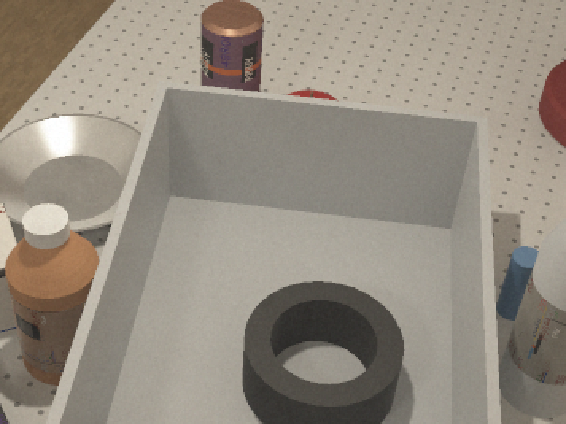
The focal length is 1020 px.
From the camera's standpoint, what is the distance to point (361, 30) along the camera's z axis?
1.094 meters

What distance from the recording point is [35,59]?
2203mm

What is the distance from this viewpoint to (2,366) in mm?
749

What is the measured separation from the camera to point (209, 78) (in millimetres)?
885

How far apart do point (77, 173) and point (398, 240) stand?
0.289 metres

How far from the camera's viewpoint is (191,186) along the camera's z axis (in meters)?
0.878

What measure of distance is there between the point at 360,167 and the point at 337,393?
0.224 meters

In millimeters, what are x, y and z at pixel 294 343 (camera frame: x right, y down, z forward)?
(9, 101, 776)

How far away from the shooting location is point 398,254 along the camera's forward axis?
85.2 cm

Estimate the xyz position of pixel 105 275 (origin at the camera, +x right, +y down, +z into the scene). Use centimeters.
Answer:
(-11.6, 4.1, 65.9)

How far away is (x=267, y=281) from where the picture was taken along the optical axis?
82.1cm

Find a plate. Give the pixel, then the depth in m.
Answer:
(62,167), 0.905 m

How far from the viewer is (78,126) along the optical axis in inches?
36.40
